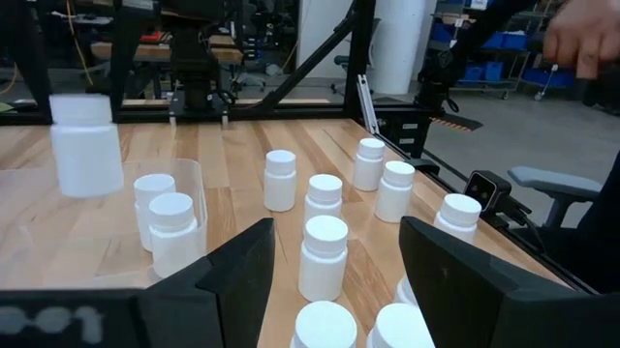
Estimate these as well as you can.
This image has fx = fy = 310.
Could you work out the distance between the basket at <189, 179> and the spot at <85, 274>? 0.126 m
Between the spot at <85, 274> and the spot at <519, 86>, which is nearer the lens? the spot at <85, 274>
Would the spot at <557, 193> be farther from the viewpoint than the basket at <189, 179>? yes
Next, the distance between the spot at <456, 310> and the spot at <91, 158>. 0.237 m
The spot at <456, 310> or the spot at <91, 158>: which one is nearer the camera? the spot at <456, 310>
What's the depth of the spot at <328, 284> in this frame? 0.268 m
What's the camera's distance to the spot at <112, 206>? 0.381 m
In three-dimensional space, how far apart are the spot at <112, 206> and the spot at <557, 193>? 0.786 m
